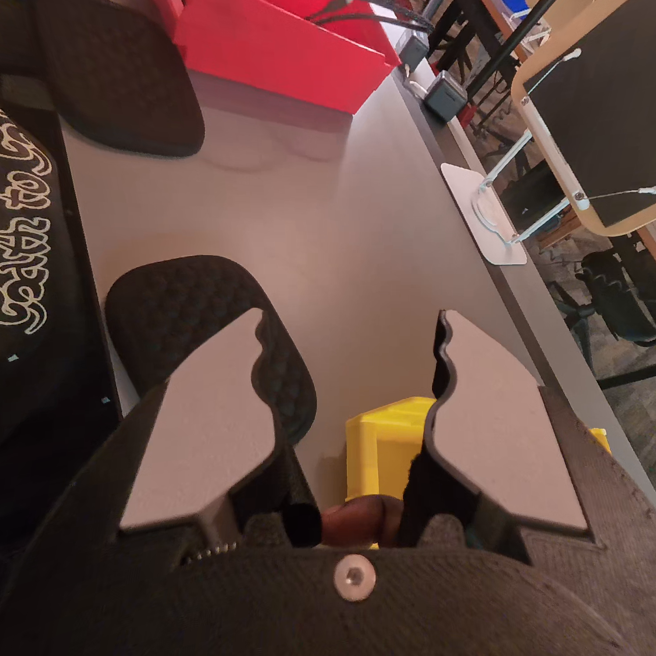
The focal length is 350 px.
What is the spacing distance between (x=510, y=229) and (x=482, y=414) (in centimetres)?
74.4

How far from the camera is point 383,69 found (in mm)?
503

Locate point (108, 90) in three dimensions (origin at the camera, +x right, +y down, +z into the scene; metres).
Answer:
(-0.196, -0.214, 0.342)

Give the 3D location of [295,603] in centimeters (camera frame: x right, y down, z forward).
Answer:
(-0.4, 3.7, 4.7)

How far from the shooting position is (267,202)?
1.337 ft

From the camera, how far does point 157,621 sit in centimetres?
4.6

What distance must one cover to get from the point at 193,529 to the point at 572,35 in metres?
0.79

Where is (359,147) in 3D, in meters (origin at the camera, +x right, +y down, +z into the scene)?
(0.053, -0.279, 0.552)

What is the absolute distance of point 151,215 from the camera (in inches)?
13.06

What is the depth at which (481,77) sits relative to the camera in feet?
5.08

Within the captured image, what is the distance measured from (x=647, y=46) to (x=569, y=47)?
4.12 inches

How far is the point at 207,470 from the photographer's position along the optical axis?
0.07 metres

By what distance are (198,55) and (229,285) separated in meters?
0.30

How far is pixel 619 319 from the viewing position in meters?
1.60

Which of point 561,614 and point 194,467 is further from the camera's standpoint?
point 194,467

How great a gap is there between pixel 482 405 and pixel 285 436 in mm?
226

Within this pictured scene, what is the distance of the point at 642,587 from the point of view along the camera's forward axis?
48mm

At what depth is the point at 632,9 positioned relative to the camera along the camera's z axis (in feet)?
1.57

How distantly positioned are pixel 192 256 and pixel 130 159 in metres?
0.11
